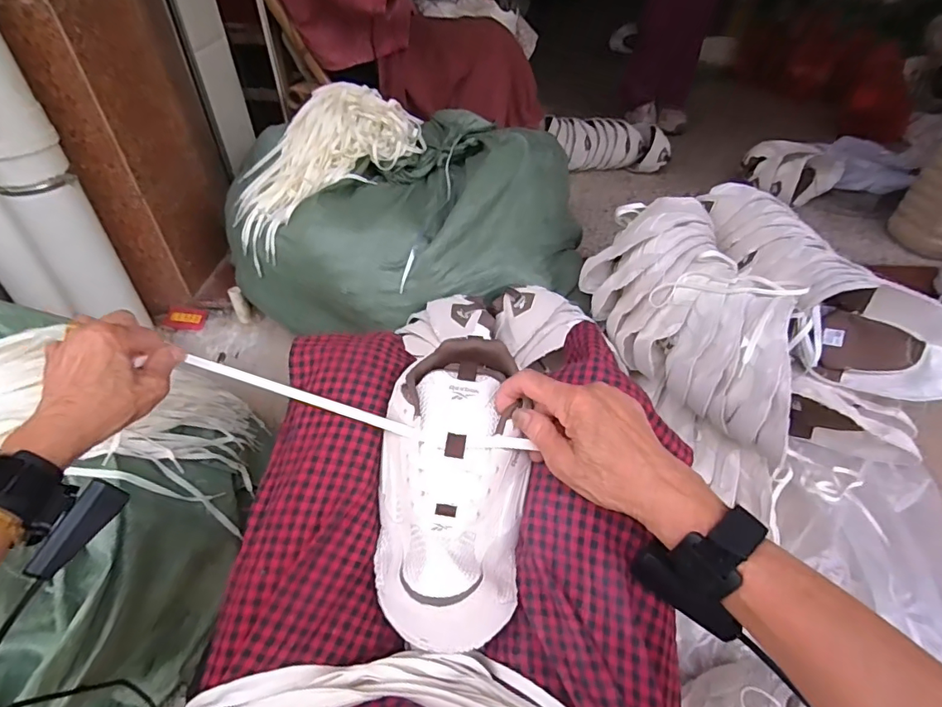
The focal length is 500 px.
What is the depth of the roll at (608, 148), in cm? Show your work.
Edge pixels: (549, 133), (668, 139)
Physical size ~ 36.9 cm
Size in pixels = sqrt((668 - 549)**2 + (139 - 133)**2) = 119 px
Distance = focal length * physical size / size in pixels = 500 * 36.9 / 119 = 155.0 cm
